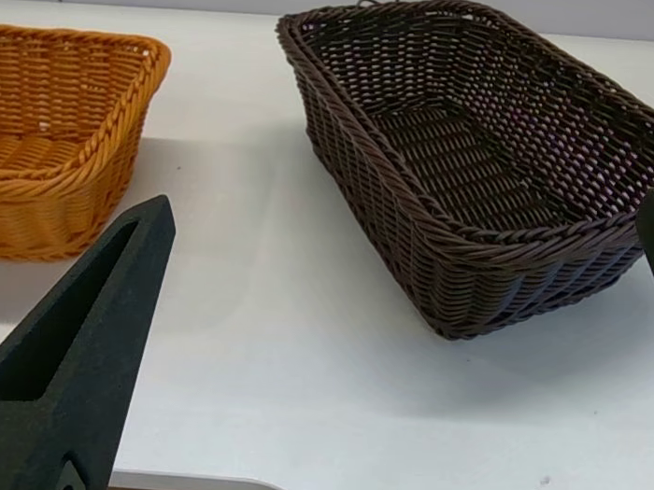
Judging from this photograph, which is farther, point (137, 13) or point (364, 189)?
point (137, 13)

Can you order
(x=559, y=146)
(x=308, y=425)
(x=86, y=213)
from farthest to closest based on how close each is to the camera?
1. (x=559, y=146)
2. (x=86, y=213)
3. (x=308, y=425)

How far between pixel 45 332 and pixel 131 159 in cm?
35.1

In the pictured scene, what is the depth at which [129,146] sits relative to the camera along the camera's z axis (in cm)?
39.4

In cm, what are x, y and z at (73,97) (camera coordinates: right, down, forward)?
(-18.9, -11.0, 45.4)

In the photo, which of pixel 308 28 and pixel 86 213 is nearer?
pixel 86 213

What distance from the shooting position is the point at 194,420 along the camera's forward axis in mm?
289

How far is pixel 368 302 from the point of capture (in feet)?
1.153

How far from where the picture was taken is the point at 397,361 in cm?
31.7

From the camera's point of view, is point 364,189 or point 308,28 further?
point 308,28

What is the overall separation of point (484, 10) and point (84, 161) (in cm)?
32.0

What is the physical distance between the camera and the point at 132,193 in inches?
17.15

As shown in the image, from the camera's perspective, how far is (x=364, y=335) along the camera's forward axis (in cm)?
33.2

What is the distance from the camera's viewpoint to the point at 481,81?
1.579ft

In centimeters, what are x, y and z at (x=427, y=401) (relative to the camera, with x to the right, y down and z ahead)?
(5.0, 7.8, 29.8)

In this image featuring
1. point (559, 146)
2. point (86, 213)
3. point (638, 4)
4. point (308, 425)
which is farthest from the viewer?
point (638, 4)

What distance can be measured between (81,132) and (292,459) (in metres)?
0.318

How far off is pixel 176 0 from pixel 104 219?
0.395m

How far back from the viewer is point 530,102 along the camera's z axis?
434 millimetres

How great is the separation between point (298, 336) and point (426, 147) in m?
0.205

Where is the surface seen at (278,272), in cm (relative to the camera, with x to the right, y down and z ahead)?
(-2.9, 1.6, 37.1)

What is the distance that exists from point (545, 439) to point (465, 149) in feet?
0.805

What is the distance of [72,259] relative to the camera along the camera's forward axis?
378 millimetres
